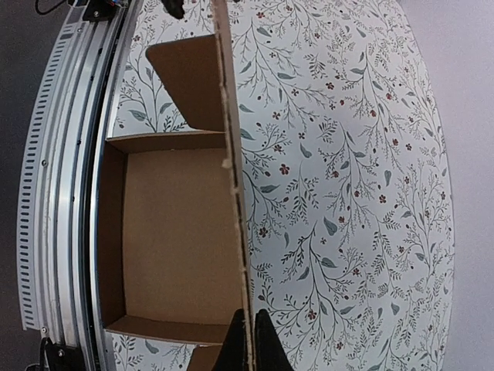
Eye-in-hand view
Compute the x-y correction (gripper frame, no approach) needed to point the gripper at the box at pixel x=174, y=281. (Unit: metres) 0.105 to the left / 0.184 down
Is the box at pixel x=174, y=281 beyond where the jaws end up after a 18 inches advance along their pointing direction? no
